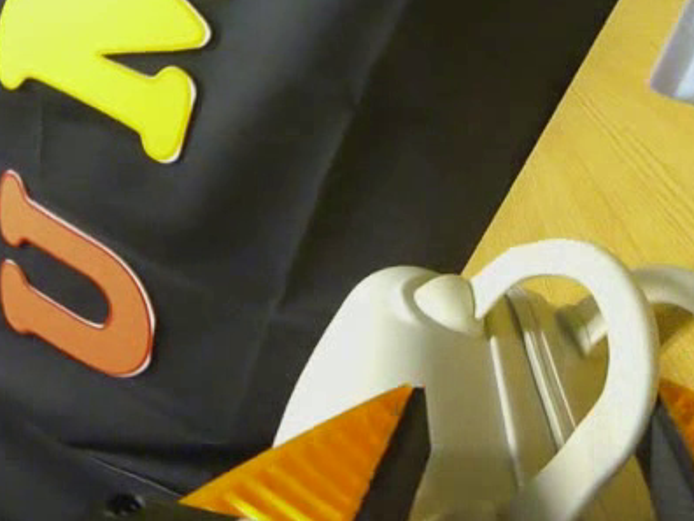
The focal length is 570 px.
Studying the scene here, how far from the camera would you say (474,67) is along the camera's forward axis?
439 millimetres

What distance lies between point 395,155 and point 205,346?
388 mm

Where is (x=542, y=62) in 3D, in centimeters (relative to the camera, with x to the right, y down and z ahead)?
(16.3, -19.2, 42.5)

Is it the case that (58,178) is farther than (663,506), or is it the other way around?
(58,178)

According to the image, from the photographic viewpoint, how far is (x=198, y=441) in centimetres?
81.4

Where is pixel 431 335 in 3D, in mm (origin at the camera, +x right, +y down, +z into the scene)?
(24, 26, 165)

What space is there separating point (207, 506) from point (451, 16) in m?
0.440

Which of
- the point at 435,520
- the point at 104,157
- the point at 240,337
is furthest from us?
the point at 240,337

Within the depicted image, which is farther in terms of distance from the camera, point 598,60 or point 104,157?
point 104,157

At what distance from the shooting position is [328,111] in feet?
1.600

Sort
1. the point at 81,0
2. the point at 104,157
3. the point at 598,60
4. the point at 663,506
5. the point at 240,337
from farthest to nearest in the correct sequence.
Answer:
1. the point at 240,337
2. the point at 104,157
3. the point at 81,0
4. the point at 598,60
5. the point at 663,506

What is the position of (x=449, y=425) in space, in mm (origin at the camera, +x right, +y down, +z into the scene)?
(25, 51, 145)

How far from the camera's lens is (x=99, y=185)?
1.999 feet

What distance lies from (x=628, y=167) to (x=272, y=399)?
22.68 inches

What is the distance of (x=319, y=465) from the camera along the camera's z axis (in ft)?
0.360

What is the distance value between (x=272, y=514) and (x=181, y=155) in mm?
513

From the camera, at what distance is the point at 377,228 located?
1.809 ft

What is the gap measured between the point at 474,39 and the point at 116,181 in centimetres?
42.8

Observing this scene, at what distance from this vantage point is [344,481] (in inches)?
4.09

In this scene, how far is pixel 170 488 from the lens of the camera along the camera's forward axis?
86.2cm

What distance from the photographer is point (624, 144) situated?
32.9 cm

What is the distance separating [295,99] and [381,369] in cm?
38.7
